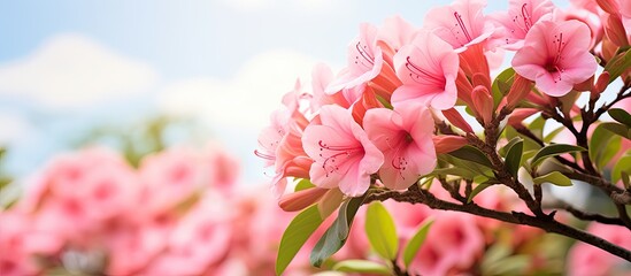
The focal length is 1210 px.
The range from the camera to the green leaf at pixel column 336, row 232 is 817 mm.
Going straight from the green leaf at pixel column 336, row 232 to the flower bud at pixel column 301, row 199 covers 33 mm.
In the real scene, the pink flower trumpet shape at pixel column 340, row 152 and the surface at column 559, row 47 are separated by 154 mm, point to point.
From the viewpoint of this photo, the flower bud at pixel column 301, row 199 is 825 mm away.
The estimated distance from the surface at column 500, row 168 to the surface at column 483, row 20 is 97 mm.
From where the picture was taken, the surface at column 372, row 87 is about 792 mm away.
